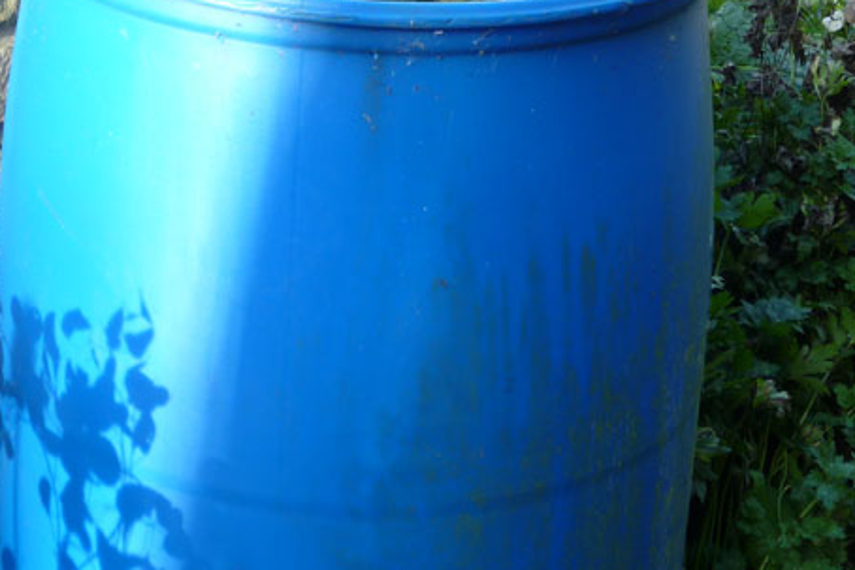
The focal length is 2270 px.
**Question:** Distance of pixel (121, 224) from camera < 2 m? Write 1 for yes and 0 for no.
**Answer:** 1

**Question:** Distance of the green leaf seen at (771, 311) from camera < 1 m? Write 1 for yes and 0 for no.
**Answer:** 0

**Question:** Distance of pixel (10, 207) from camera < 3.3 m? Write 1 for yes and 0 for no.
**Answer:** 1

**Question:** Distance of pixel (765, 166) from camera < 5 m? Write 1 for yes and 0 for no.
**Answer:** 1

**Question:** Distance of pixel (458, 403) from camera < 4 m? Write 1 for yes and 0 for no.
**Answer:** 1

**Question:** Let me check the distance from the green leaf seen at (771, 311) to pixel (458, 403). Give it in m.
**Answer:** 0.74 m

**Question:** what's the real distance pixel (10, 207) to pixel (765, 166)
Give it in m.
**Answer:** 0.95 m

